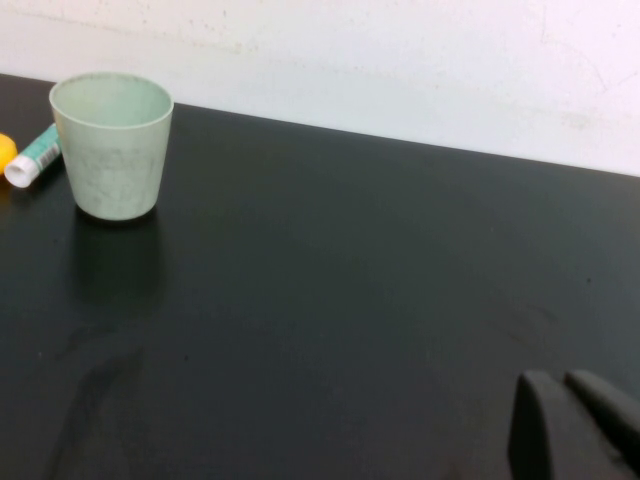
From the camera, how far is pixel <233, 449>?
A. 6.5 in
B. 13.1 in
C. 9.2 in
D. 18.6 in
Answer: B
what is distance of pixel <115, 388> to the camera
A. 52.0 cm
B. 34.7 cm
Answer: B
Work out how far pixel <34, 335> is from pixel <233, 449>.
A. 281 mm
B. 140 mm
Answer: B
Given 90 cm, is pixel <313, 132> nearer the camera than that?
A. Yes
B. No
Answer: A
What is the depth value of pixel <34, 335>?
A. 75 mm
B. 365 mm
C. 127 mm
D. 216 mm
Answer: B
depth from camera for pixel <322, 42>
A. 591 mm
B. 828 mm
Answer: A
